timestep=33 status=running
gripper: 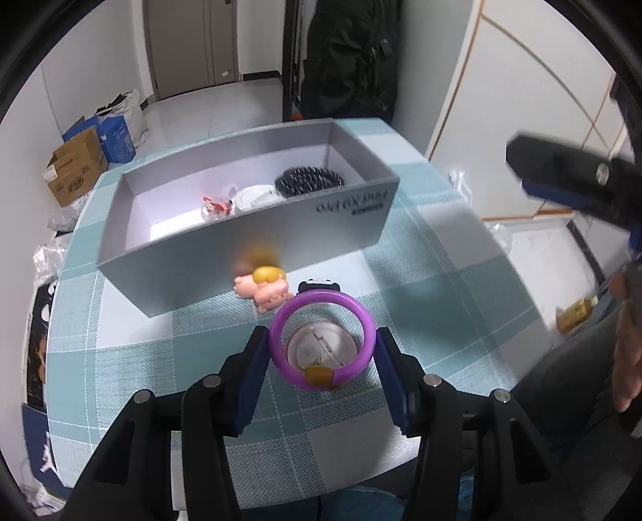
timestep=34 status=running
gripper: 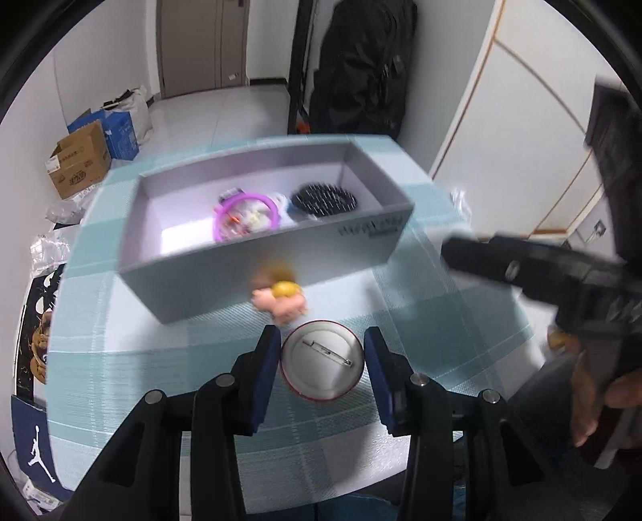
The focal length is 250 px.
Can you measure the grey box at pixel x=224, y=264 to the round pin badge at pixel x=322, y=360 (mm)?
Approx. 71 millimeters.
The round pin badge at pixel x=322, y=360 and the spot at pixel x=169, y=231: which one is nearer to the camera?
The round pin badge at pixel x=322, y=360.
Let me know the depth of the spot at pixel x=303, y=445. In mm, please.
Approx. 116 millimeters.
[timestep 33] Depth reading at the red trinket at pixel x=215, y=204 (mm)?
Approx. 179 millimeters.
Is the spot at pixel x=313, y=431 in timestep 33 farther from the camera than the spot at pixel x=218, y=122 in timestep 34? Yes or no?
No.
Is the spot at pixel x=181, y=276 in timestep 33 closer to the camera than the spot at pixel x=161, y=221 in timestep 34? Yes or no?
Yes.
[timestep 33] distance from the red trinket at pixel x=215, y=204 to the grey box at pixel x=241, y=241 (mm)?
Approx. 77 millimeters.
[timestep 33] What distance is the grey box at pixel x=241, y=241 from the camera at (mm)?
Approx. 126 millimeters.
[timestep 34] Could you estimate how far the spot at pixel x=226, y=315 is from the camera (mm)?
Approx. 157 millimeters.
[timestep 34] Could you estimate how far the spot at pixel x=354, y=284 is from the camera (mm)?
Approx. 184 millimeters.
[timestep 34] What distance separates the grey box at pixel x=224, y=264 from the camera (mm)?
Approx. 124 millimeters.
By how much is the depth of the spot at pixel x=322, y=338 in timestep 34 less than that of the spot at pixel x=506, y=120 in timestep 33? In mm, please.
220 millimeters.
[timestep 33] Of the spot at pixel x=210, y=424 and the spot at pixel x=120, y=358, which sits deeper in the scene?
The spot at pixel x=120, y=358.
